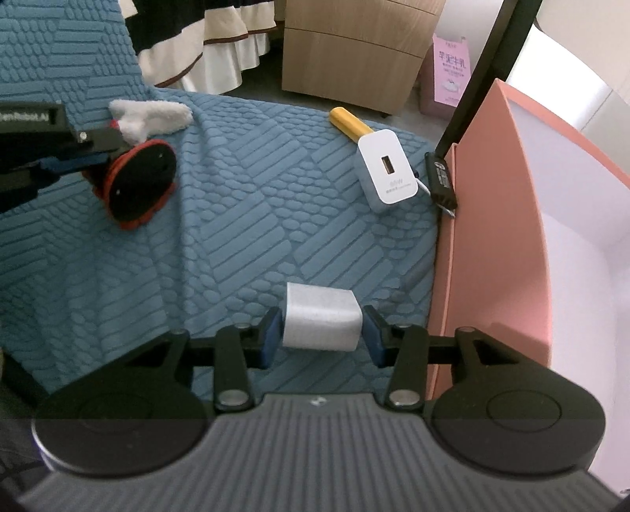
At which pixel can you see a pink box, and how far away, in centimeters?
(495,236), 14.8 centimeters

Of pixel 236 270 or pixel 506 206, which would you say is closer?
pixel 506 206

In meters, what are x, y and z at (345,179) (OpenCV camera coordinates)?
(0.022, -0.066, 0.266)

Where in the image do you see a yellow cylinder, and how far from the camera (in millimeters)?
(351, 121), 276 millimeters

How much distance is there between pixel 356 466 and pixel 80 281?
264 mm

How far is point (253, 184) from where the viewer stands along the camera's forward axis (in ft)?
0.829

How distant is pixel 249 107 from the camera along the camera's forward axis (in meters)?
0.298

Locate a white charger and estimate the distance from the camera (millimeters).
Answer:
[388,173], 202 millimeters

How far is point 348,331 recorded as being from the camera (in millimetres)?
129

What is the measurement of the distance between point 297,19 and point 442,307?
804 mm

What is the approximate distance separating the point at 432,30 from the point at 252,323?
79.3cm

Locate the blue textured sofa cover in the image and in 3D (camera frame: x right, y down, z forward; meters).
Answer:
[243, 244], at (-0.062, -0.004, 0.227)

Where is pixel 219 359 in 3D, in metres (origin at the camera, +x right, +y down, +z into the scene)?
(-0.028, 0.030, 0.073)

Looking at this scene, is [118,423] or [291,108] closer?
[118,423]

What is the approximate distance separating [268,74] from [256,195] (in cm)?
89.0

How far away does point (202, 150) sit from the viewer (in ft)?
0.867

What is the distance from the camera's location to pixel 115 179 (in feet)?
0.517

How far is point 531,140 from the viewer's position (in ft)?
0.681

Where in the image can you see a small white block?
(321, 321)

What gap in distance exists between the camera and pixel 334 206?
0.831ft

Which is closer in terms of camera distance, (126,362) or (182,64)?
(126,362)

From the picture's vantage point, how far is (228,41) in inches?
18.57
